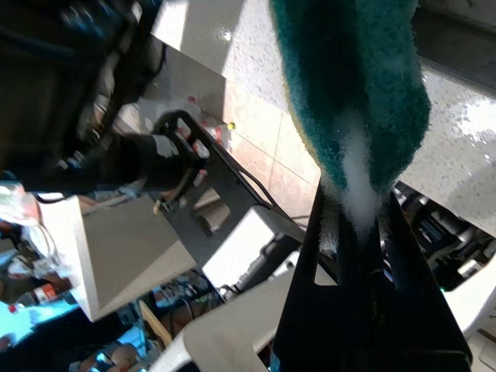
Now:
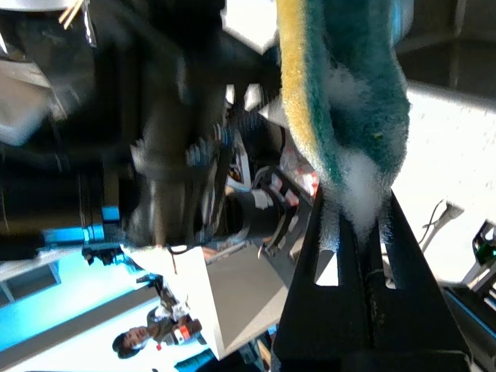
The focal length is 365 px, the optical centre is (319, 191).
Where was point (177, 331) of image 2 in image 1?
[38, 290]
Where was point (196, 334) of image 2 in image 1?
[65, 293]
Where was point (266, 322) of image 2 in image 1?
[152, 281]
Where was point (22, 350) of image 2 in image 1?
out of view
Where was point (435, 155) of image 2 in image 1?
hidden
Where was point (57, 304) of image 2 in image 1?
out of view
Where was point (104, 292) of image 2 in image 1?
out of view
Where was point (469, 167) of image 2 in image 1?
hidden
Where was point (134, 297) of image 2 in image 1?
out of view
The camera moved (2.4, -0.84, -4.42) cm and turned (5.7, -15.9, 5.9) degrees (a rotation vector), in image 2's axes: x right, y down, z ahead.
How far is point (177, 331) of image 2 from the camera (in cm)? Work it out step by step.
Same point in image 1: (38, 290)
Lens distortion: small
Without the rotation = (38, 290) rotated by (-5.7, 15.9, -5.9) degrees = (179, 333)
Shift in x = 179 - 177 = 2 px, too small to triangulate
Depth: about 165.5 cm
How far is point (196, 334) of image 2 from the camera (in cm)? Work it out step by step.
Same point in image 1: (65, 293)
Lens distortion: small
Without the rotation = (65, 293) rotated by (-5.7, 15.9, -5.9) degrees = (200, 336)
Shift in x = 200 - 196 = 4 px, too small to triangulate
Depth: about 168.7 cm
